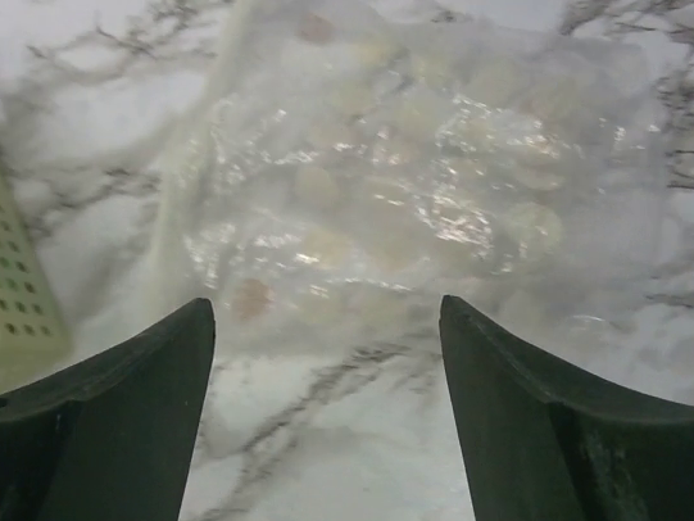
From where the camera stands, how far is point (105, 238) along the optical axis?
33.6 centimetres

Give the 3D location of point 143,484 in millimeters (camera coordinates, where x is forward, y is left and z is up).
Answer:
(97, 39, -43)

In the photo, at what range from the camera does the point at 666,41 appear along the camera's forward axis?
0.331 metres

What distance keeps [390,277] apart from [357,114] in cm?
11.3

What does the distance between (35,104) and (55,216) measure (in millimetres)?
87

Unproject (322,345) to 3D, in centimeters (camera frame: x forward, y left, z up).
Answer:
(31.6, 1.5, -5.3)

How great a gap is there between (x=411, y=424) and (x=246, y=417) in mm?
101

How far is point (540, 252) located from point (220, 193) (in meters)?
0.211

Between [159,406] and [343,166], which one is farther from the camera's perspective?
[343,166]

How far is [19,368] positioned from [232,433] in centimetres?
12.6

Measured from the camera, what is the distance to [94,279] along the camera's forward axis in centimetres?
33.2

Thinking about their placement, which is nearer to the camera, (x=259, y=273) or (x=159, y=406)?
(x=159, y=406)

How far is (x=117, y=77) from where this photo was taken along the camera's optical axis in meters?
0.354

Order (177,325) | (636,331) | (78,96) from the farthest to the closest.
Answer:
(78,96) > (636,331) > (177,325)

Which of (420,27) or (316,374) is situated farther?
(420,27)

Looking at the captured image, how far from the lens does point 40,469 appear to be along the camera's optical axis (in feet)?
0.212

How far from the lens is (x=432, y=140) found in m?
0.332

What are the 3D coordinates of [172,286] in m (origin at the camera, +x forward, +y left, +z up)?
(0.328, 0.114, -0.017)

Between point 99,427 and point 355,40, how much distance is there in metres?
0.325

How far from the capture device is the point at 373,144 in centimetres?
33.4

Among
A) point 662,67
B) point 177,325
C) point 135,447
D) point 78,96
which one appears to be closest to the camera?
point 135,447

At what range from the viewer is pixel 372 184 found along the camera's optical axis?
0.330m

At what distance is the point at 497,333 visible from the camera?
0.112 metres
